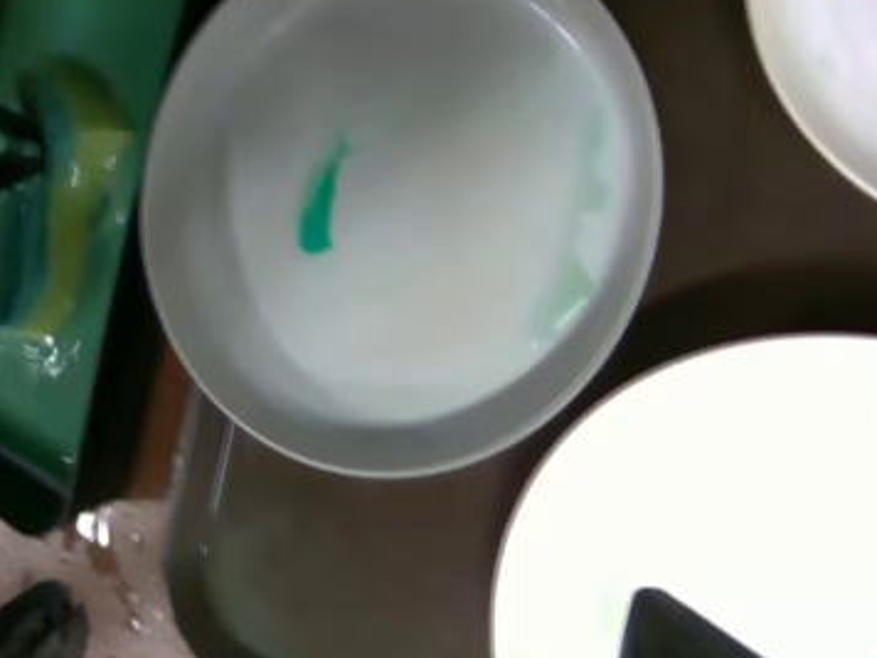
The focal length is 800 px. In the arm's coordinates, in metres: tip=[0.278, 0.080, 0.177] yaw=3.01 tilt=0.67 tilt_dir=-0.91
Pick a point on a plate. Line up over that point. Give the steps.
Plate: at (863, 491)
Spot straight below the gripper: (626, 454)
Error right in the image ≈ 0.064 m
Error up in the image ≈ -0.007 m
Image right, in the arm's axes = (cos(yaw), sin(yaw)) = (cos(3.01), sin(3.01)) = (-0.991, 0.131)
Image up, in the arm's axes = (-sin(yaw), cos(yaw)) = (-0.131, -0.991)
Move = error right × image right + error up × image up = 0.064 × (-0.991, 0.131) + (-0.007) × (-0.131, -0.991) = (-0.063, 0.015) m
Target = tip + move = (0.278, 0.080) + (-0.063, 0.015) = (0.215, 0.095) m
Length of the move = √((-0.063)² + 0.015²) = 0.065 m
Lined up before moving (within 0.02 m)? 0.065 ≥ 0.02, so no
